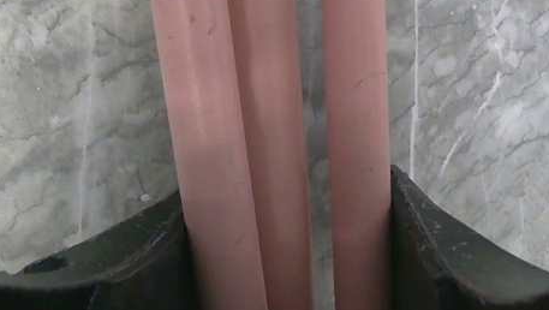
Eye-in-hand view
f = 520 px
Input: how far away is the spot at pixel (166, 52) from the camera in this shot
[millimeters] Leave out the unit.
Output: 92
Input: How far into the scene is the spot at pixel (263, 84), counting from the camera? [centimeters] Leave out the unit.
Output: 10.6
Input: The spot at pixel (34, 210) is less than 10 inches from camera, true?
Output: yes
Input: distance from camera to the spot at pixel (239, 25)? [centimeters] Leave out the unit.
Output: 10.3
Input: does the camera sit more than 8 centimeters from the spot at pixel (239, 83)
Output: yes
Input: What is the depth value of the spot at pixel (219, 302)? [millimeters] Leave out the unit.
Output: 104
